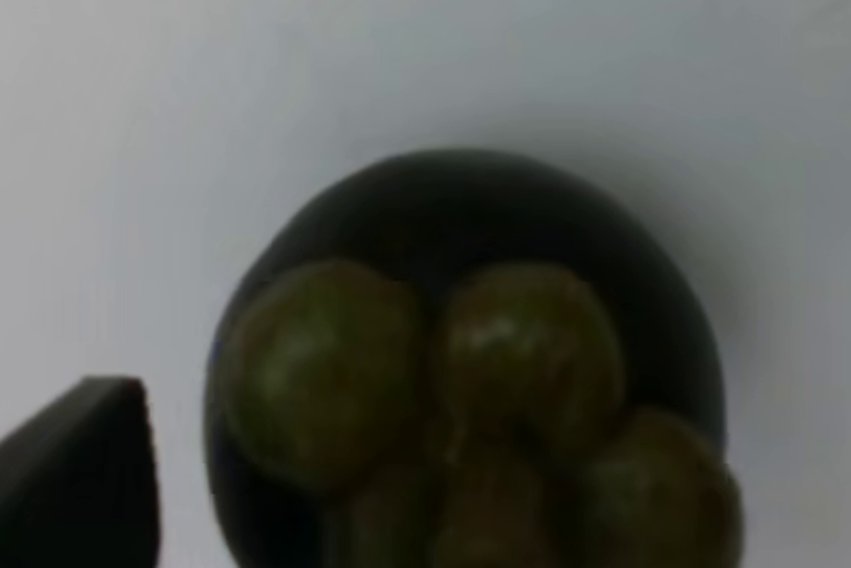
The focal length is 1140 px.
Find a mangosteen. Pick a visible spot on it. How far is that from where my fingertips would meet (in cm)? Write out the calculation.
Where the fingertips would meet: at (559, 430), depth ≈ 12.0 cm
Mangosteen: at (468, 378), depth ≈ 11.8 cm
Ahead = object depth - fingertip depth = 11.8 - 12.0 = -0.2 cm
Right of the fingertips ≈ -0.9 cm
Down from the fingertips ≈ -0.6 cm
Straight-line distance = √(ahead² + right² + down²) = √((-0.2)² + (-0.9)² + (-0.6)²) = 1.1 cm
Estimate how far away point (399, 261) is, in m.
0.126
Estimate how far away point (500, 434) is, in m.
0.119
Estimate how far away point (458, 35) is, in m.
0.167
